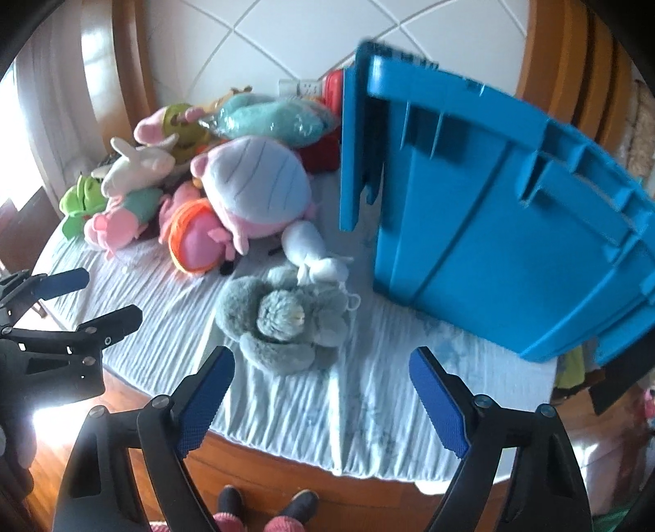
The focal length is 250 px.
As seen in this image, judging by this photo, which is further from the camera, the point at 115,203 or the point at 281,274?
the point at 115,203

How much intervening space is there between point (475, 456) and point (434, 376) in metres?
0.042

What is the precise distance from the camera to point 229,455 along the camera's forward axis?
0.758 metres

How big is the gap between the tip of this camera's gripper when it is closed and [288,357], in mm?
148

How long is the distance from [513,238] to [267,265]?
12.81 inches

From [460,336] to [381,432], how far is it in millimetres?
172

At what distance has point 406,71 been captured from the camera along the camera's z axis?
0.114 m

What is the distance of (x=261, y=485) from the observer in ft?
2.276

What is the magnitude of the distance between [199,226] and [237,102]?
28.6cm

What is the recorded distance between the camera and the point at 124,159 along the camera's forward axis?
34.5 centimetres

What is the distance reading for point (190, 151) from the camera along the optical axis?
47.8cm

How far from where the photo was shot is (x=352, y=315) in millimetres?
331

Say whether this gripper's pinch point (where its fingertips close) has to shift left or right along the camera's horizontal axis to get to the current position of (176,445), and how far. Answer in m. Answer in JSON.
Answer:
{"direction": "left", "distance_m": 0.045}

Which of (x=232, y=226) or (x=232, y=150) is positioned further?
(x=232, y=226)

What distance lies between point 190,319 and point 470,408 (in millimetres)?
349

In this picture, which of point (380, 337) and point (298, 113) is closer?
point (380, 337)

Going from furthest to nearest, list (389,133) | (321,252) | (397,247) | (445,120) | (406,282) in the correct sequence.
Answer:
(321,252) → (406,282) → (397,247) → (389,133) → (445,120)

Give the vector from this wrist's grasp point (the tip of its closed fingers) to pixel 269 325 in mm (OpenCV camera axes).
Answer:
(-57, 11, 125)

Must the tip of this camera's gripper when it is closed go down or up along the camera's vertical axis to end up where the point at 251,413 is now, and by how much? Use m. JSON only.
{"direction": "down", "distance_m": 0.116}

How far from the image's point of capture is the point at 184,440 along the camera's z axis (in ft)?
0.195

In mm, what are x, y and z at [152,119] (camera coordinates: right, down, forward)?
(-391, -368, 394)

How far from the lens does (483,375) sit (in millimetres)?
274

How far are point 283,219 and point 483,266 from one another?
0.852ft

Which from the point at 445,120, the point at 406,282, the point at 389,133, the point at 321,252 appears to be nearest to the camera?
the point at 445,120

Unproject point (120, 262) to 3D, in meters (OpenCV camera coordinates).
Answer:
(-0.403, -0.034, 0.386)

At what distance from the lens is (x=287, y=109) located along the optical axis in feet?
1.242

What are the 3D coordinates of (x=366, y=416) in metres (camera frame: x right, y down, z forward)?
(0.048, 0.155, 0.252)
